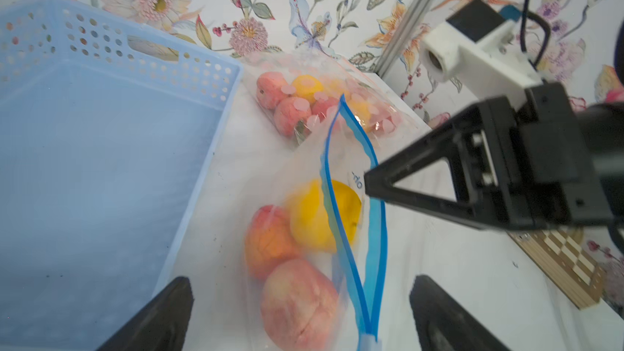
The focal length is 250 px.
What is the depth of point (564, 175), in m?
0.106
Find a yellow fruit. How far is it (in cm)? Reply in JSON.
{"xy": [312, 233], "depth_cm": 21.1}
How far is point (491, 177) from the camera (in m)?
0.126
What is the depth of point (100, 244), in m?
0.228
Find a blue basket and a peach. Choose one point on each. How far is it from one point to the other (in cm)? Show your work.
Blue basket: pixel (90, 104), depth: about 32.1 cm
Peach: pixel (299, 295), depth: about 18.3 cm
Difference in the image plane: about 31.4 cm
Depth difference = 32.1 - 18.3 = 13.8 cm
Straight-line distance = sqrt(difference in the image plane^2 + depth difference^2) = sqrt(31.4^2 + 13.8^2) = 34.3 cm
